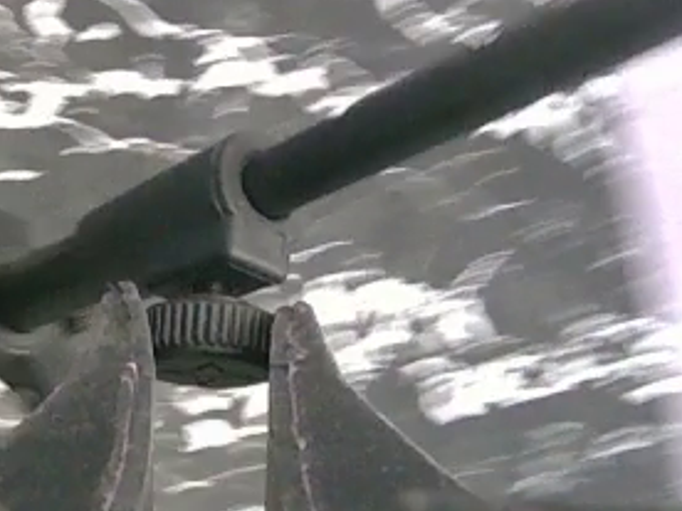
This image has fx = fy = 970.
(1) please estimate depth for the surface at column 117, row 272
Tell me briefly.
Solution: The camera sees the surface at column 117, row 272 at a depth of 155 mm.
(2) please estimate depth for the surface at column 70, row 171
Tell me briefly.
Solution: The camera sees the surface at column 70, row 171 at a depth of 317 mm.
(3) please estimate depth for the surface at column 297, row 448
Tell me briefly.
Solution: The camera sees the surface at column 297, row 448 at a depth of 91 mm.
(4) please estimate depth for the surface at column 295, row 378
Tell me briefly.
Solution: The camera sees the surface at column 295, row 378 at a depth of 110 mm.
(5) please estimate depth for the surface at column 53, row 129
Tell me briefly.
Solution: The camera sees the surface at column 53, row 129 at a depth of 316 mm.
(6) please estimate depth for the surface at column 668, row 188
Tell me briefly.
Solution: The camera sees the surface at column 668, row 188 at a depth of 600 mm.
